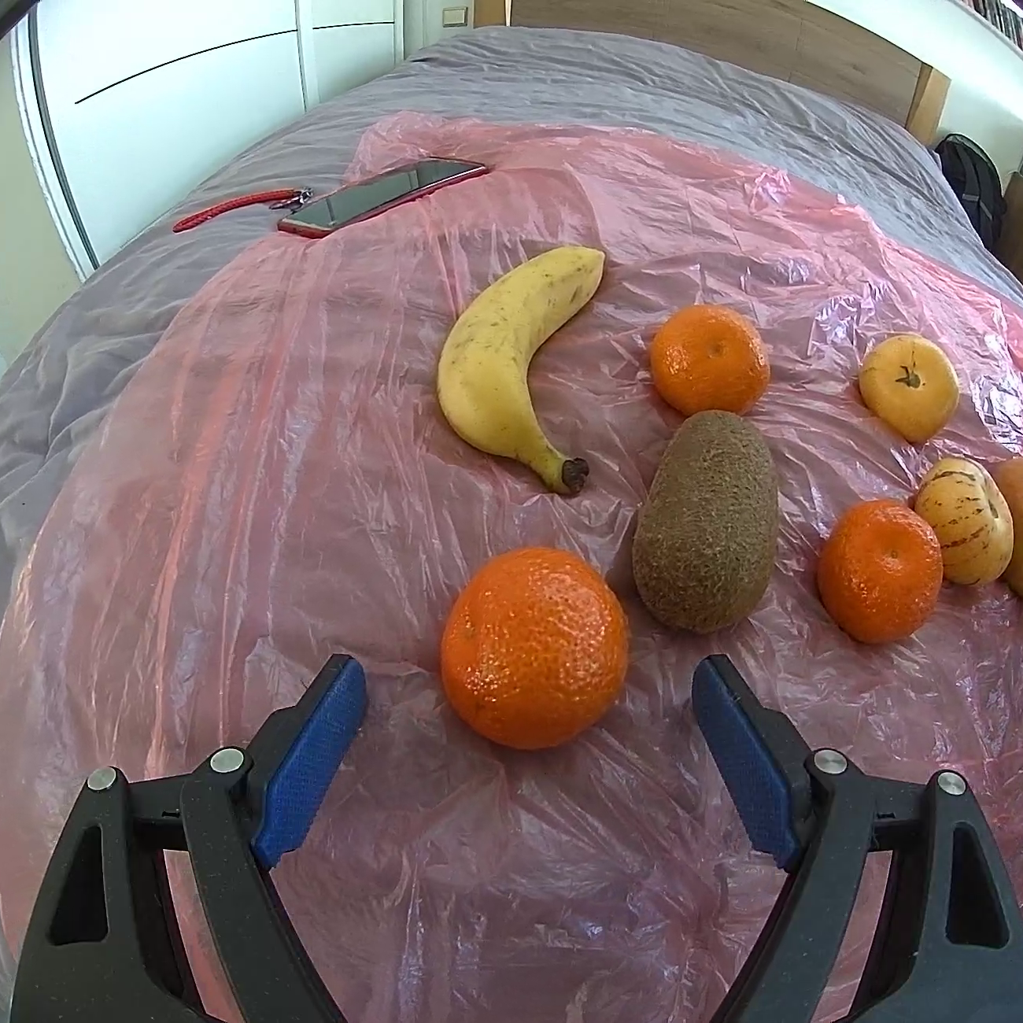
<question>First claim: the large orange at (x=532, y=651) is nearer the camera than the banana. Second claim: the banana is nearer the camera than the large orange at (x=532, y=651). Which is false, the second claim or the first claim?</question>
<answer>the second claim</answer>
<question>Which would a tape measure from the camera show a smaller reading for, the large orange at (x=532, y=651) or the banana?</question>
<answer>the large orange</answer>
